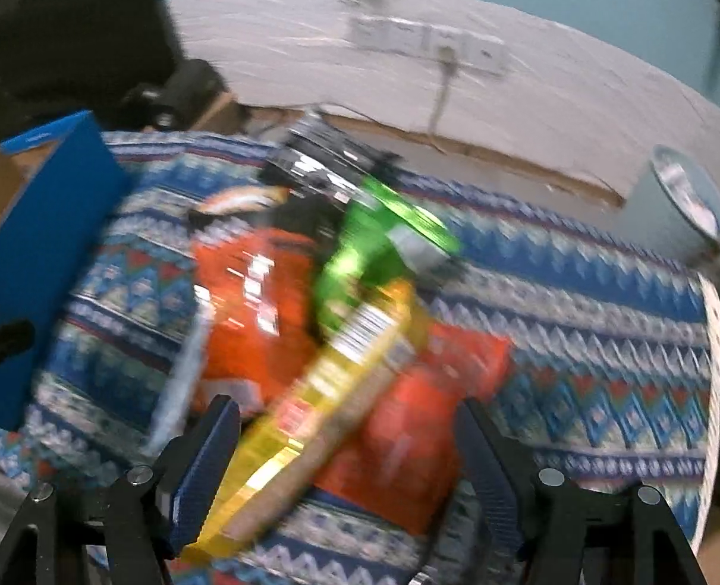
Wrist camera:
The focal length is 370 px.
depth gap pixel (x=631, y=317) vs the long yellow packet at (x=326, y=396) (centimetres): 7.0
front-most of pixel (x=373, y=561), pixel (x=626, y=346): pixel (x=373, y=561)
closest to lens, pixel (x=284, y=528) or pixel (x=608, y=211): pixel (x=284, y=528)
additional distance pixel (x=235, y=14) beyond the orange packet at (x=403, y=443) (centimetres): 44.6
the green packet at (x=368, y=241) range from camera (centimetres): 22.2
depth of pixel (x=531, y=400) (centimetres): 24.4
